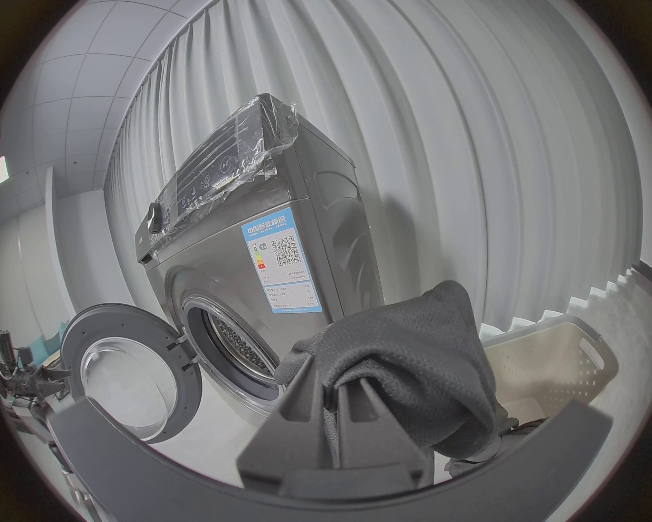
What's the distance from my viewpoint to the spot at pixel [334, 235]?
22.4 cm.
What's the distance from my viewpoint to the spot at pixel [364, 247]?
39.6 cm.
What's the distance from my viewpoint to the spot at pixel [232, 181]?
15.3 cm.
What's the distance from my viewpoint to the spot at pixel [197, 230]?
20.9 cm.
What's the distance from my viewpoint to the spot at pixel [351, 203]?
35.0 cm.
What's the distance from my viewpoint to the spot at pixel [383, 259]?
69.5 cm.
